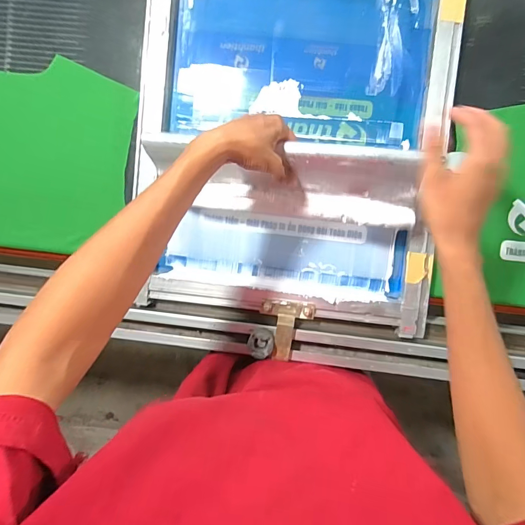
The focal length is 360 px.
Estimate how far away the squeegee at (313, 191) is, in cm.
48.5
